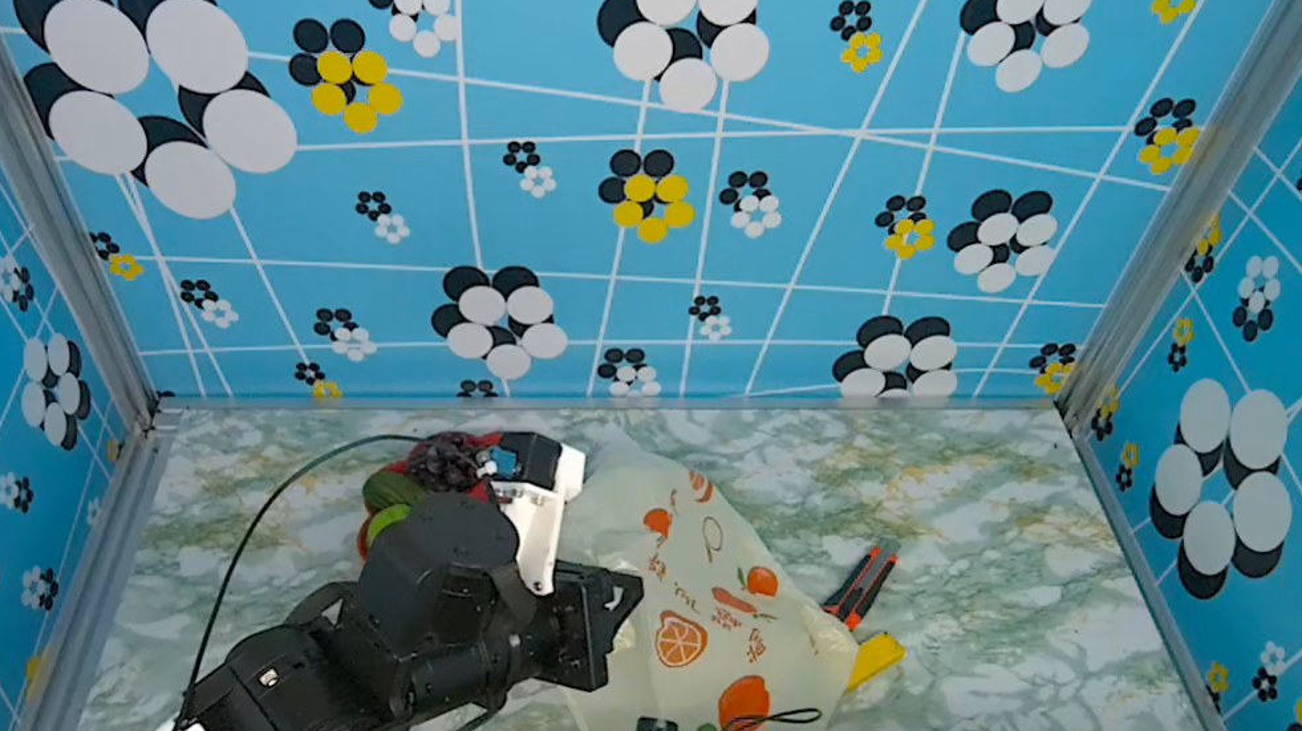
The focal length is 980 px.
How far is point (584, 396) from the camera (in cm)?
127.1
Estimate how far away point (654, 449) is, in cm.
119.6
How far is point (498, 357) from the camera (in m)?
1.22
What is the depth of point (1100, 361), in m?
1.19
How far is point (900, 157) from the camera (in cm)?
101.1
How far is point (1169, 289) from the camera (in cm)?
108.0
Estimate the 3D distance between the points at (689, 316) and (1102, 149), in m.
0.46
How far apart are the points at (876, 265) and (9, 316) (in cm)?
93.3
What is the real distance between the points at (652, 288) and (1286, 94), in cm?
62.9
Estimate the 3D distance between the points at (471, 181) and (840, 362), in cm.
51.8
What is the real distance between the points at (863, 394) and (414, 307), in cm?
58.2
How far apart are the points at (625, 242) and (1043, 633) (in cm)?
61.2
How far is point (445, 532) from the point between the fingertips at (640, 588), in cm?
21.4
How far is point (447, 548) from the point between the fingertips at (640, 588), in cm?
21.8
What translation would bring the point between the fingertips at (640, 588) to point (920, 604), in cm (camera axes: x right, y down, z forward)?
33.5, 5.6, 39.5
